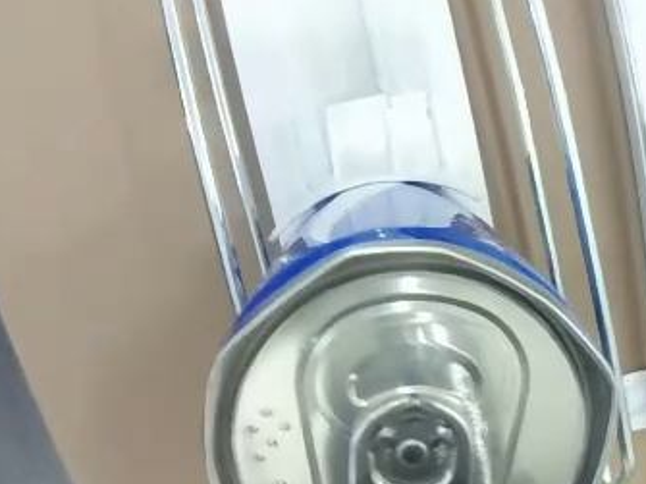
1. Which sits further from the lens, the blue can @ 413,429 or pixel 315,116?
pixel 315,116
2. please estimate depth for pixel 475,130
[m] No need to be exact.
0.21 meters
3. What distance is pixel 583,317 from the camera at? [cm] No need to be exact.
22 centimeters
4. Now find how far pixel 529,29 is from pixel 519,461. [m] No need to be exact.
0.16 meters
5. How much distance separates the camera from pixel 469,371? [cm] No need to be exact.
8 centimeters
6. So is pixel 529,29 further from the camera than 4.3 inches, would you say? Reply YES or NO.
YES
